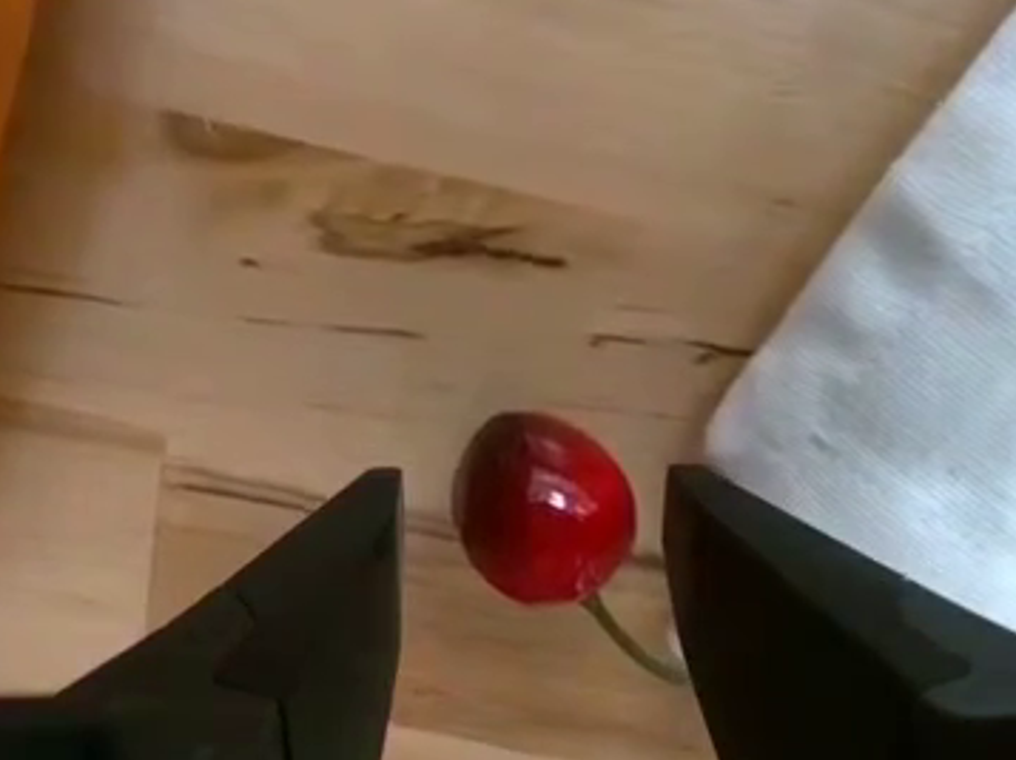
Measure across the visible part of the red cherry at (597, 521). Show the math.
Physical span ~ 1.9 cm
Endpoints: (552, 605), (625, 470)
Apparent span = sqrt((625 - 552)**2 + (605 - 470)**2) = 153 px
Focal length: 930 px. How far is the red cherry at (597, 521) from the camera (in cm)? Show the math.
Depth = focal length * physical span / apparent span = 930 * 1.9 / 153 = 11.5 cm
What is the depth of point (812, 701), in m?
0.071
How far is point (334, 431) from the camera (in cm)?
12.6
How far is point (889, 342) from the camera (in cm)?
10.2
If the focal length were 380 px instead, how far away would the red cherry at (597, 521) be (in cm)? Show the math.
Depth = focal length * physical span / apparent span = 380 * 1.9 / 153 = 4.7 cm
